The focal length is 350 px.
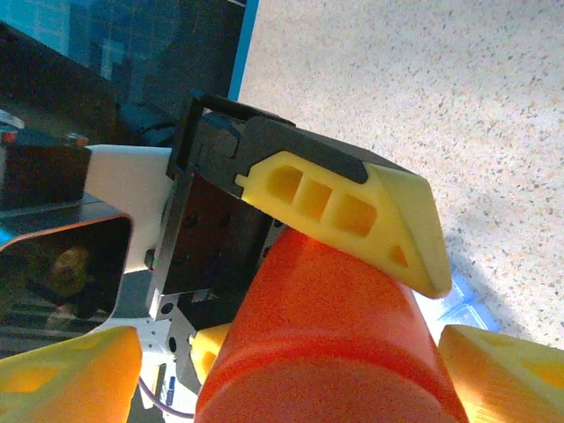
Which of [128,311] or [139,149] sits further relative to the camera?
[128,311]

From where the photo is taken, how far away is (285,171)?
0.10 m

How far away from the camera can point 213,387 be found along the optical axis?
0.198ft

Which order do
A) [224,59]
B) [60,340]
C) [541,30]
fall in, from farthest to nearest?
1. [224,59]
2. [541,30]
3. [60,340]

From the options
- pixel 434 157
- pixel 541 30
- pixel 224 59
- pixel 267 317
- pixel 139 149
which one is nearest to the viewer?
pixel 267 317

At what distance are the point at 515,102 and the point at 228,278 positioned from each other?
262 mm

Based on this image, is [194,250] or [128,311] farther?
[128,311]

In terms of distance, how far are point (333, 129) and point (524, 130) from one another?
0.23 m

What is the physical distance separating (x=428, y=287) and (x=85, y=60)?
0.71 metres

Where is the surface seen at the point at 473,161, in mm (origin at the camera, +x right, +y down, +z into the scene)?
(162, -46, 292)

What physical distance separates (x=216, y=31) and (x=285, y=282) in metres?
0.74

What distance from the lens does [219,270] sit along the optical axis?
0.485 feet

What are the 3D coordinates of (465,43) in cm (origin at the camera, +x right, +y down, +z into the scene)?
(16.2, -15.2, 30.2)

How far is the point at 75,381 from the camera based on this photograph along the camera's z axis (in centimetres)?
6.6

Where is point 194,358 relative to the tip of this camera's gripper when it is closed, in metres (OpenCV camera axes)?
(-0.033, 0.017, 0.031)

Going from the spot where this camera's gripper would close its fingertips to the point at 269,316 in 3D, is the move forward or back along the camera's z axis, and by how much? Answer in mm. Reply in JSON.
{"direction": "back", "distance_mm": 24}

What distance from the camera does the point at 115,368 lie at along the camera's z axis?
0.08 m

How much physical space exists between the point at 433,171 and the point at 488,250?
3.44 inches

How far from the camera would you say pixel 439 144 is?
32.0cm

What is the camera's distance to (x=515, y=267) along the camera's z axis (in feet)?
0.86

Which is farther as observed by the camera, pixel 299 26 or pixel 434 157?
pixel 299 26

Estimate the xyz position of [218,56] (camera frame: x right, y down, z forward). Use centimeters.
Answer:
(-13.6, -33.1, 71.8)

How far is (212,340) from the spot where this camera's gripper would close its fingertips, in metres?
0.04

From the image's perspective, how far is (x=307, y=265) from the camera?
88 mm

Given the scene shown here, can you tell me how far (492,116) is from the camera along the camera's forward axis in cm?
28.1

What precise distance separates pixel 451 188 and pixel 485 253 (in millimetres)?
64

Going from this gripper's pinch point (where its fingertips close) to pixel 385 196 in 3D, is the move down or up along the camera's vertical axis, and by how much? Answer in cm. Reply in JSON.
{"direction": "up", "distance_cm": 3.9}
